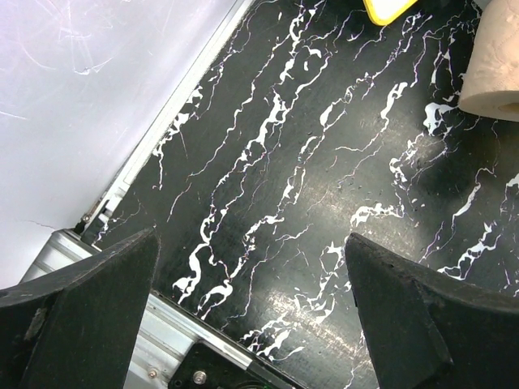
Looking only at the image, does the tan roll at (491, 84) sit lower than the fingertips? no
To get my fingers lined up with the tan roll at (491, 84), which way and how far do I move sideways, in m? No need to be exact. right by 0.23 m
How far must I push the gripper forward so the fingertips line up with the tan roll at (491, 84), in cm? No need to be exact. 20 cm
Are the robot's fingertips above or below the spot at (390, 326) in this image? above
